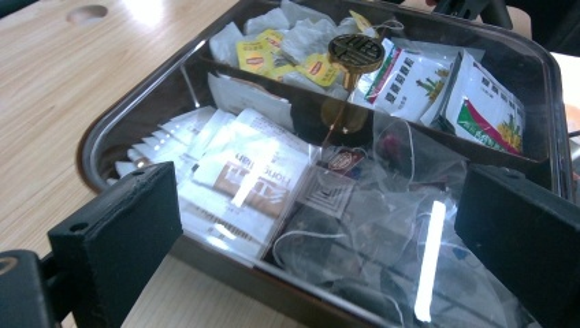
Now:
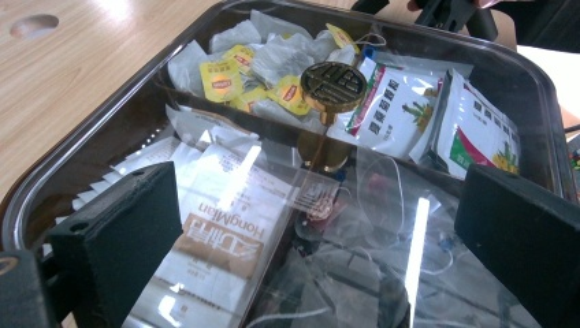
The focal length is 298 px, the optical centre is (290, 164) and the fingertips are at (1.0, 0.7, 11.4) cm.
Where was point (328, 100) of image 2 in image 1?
[351, 62]
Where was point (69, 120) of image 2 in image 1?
[118, 92]
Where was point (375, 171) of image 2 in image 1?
[390, 131]
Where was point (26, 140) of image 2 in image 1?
[81, 108]
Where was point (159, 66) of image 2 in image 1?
[201, 42]
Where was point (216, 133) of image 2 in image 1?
[251, 97]
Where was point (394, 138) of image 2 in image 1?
[408, 108]
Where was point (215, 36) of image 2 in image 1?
[249, 20]
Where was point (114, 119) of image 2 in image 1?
[160, 87]
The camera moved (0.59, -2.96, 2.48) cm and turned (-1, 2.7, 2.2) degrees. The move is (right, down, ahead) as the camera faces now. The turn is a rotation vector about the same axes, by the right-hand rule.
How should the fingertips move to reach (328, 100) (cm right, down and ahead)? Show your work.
Match in image 1: (351, 62)
Lens distortion: small
Without the rotation = (351, 62) rotated by (1, -2.7, -2.2) degrees = (333, 55)
Parallax in y = 55 - 100 = -45 px
Pixels from centre = 55 - 164 = -109 px
Depth = (focal length · move down - pixels from centre · move ahead) / parallax = (298 · (-2.96) - (-109) · 2.48) / (-45) = (-882.08 - (-270.32)) / (-45) = -611.76 / (-45) = 13.6 cm
Right of the camera = (x - centre x) · depth / focal length = (328 - 290) · 13.6 / 298 = 1.7 cm
Down from the camera = (y - centre y) · depth / focal length = (100 - 164) · 13.6 / 298 = -2.9 cm
From the fingertips = (right, down, depth) - fingertips = (1.7, -2.9, 13.6) - (1.0, 0.7, 11.4) = (0.7, -3.6, 2.2) cm
Would closing now pinch that exact spot? no
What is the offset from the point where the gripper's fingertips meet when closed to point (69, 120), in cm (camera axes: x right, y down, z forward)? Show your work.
Match in image 1: (118, 92)
Lens distortion: small
Without the rotation = (118, 92) rotated by (1, -2.7, -2.2) degrees = (95, 91)
Parallax in y = 91 - 120 = -29 px
Pixels from centre = 91 - 164 = -73 px
Depth = (focal length · move down - pixels from centre · move ahead) / parallax = (298 · (-2.96) - (-73) · 2.48) / (-29) = (-882.08 - (-181.04)) / (-29) = -701.04 / (-29) = 24.2 cm
Right of the camera ≈ -18.2 cm
Down from the camera ≈ -3.6 cm
From the fingertips = (right, down, depth) - fingertips = (-18.2, -3.6, 24.2) - (1.0, 0.7, 11.4) = (-19.2, -4.3, 12.8) cm
Would closing now pinch that exact spot? no
